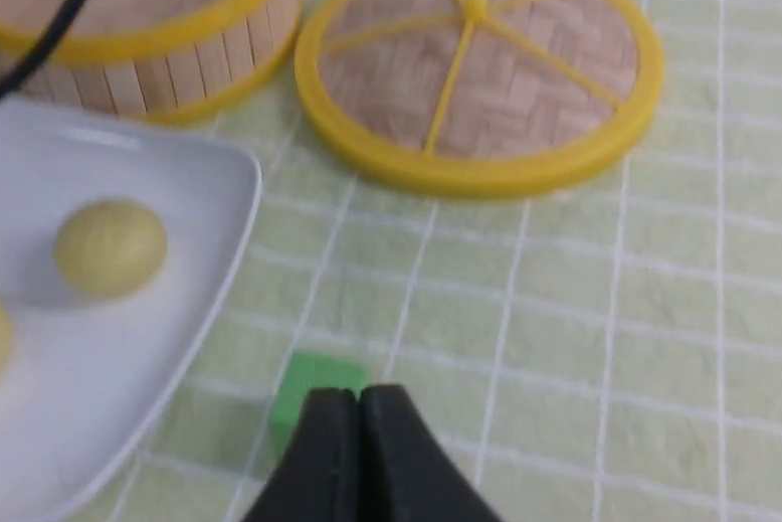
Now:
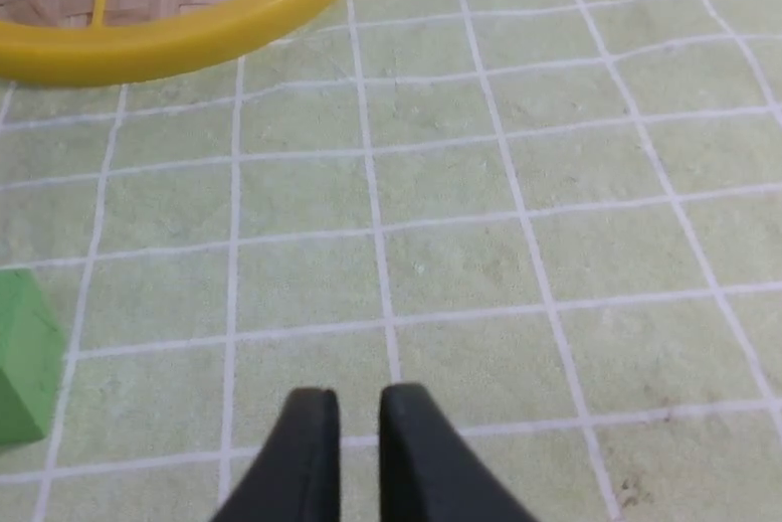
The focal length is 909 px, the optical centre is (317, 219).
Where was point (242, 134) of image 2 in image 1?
[519, 276]
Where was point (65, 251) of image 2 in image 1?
[377, 336]
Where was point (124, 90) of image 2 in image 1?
[435, 205]
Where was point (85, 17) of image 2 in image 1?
[421, 142]
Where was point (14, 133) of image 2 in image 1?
[353, 223]
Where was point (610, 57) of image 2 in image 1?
out of view
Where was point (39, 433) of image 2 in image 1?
hidden
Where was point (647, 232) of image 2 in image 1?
out of view
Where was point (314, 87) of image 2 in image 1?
[582, 248]
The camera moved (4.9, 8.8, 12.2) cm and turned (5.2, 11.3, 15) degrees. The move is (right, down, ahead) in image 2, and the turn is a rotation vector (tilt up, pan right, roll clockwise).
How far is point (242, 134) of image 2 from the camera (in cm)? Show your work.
Same point in image 1: (519, 276)
Lens distortion: small
Without the rotation = (519, 276) rotated by (-5.2, -11.3, -15) degrees = (358, 326)
Disparity in y = 326 - 134 = 192 px
Pixels from centre = 326 - 219 = 107 px
Depth = (focal length · move down - pixels from centre · move ahead) / disparity = (909 · 8.8 - 107 · 12.2) / 192 = (7999.2 - 1305.4) / 192 = 6693.8 / 192 = 34.9 cm
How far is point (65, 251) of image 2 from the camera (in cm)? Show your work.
Same point in image 1: (377, 336)
Lens distortion: small
Without the rotation = (377, 336) rotated by (-5.2, -11.3, -15) degrees = (238, 425)
Disparity in y = 425 - 251 = 174 px
Pixels from centre = 425 - 219 = 206 px
Depth = (focal length · move down - pixels from centre · move ahead) / disparity = (909 · 8.8 - 206 · 12.2) / 174 = (7999.2 - 2513.2) / 174 = 5486 / 174 = 31.5 cm
